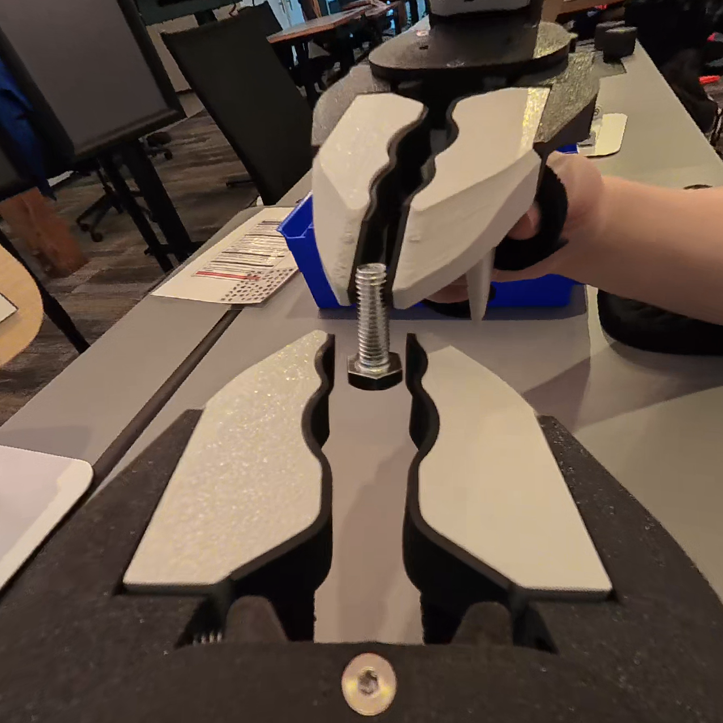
When you look at this photo, can you tell me which of the two, the grey table @ 713,497 or the steel bolt @ 373,320, is positioned farther away from the camera that took it?
Answer: The grey table, it's more distant.
How much farther than the point at 225,477 is the point at 54,280 from the camera?
Answer: Approximately 107.7 in.
Determine the additional camera distance of the point at 646,344 over the point at 514,536.
Answer: Something like 11.5 in.
what depth is the point at 460,237 at
Answer: Maybe 4.2 in.
